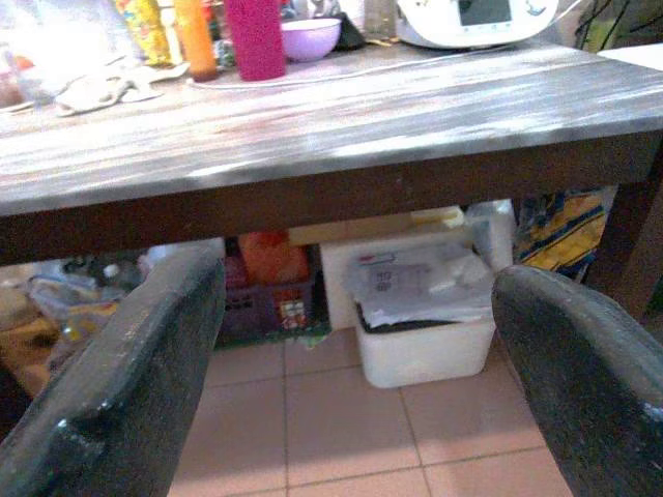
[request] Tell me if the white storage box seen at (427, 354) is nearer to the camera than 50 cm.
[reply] no
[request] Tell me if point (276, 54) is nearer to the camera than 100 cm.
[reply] yes
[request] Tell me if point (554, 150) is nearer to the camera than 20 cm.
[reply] no
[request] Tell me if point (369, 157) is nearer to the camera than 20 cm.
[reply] no
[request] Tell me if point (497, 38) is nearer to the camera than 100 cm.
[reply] yes
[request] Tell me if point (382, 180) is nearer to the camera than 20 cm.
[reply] no
